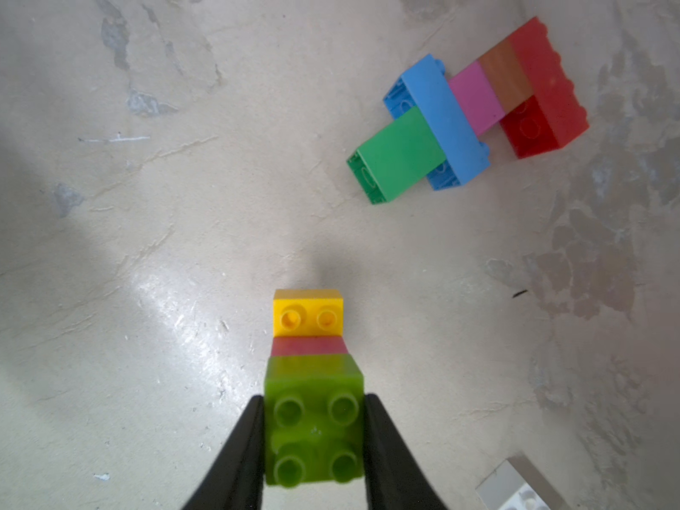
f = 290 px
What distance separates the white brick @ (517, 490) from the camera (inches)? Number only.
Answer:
8.3
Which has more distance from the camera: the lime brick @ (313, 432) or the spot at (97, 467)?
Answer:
spot at (97, 467)
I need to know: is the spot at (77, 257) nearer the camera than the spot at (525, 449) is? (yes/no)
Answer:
yes
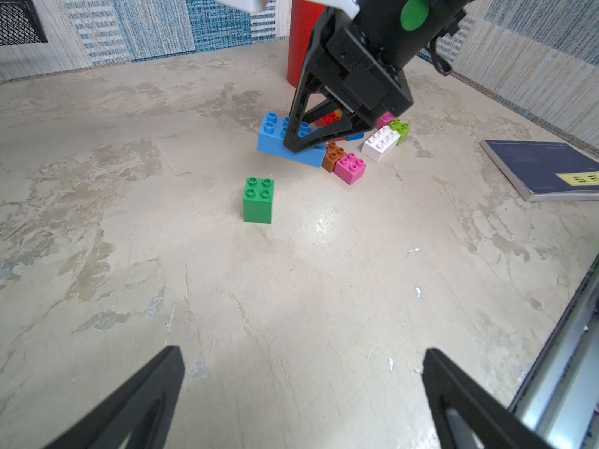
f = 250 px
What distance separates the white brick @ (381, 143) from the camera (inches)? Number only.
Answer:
14.8
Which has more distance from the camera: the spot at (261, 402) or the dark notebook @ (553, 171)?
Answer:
dark notebook @ (553, 171)
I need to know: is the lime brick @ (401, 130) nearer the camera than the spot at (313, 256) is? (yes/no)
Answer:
no
